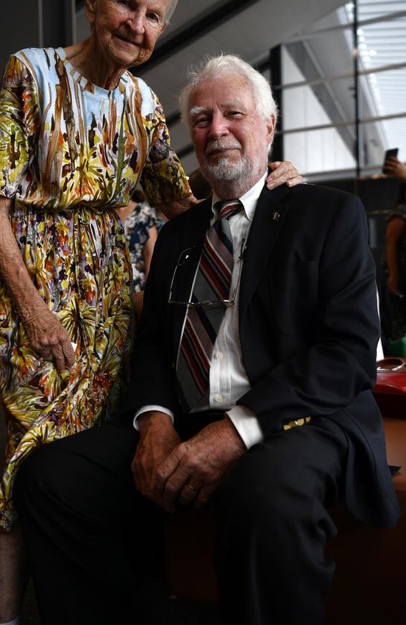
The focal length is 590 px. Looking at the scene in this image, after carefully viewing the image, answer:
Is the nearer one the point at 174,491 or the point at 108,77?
the point at 174,491

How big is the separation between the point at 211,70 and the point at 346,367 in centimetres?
93

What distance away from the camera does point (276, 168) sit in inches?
65.6

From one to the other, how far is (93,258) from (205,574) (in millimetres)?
863

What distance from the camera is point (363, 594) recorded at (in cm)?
136

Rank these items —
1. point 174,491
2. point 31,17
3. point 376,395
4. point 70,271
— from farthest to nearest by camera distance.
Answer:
point 31,17
point 376,395
point 70,271
point 174,491

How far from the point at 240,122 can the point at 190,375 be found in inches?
28.5

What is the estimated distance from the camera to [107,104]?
1581mm

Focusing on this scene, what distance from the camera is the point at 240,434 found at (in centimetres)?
129

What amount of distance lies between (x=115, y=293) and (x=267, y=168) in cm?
58

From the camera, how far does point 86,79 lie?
1539mm

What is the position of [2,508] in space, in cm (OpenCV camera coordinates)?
(-48, 47, 142)

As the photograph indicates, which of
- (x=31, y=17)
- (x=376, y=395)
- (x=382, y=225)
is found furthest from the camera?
(x=382, y=225)

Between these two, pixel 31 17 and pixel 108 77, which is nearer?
pixel 108 77

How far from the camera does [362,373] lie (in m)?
1.32

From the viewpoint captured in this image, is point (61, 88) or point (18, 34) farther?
point (18, 34)

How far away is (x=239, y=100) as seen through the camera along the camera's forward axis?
164cm

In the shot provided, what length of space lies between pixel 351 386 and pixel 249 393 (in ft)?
0.75

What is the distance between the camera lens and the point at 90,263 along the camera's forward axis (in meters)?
1.57

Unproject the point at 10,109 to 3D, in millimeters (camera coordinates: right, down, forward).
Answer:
(-479, -504, 1434)

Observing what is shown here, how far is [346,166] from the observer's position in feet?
37.5

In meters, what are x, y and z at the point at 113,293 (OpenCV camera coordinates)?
(-0.25, -0.05, 1.64)

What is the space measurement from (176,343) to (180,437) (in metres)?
0.25
